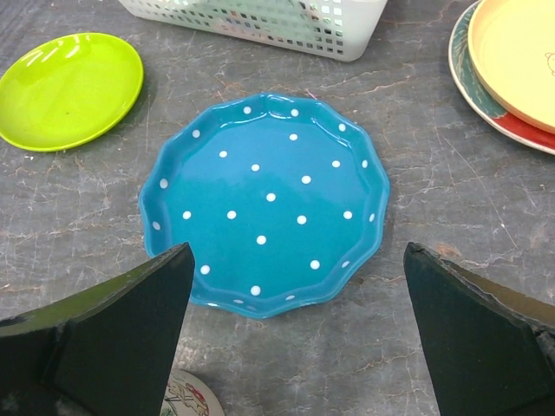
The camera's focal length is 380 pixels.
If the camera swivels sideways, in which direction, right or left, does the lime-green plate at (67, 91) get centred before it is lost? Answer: left
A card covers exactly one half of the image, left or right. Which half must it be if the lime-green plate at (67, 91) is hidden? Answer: left
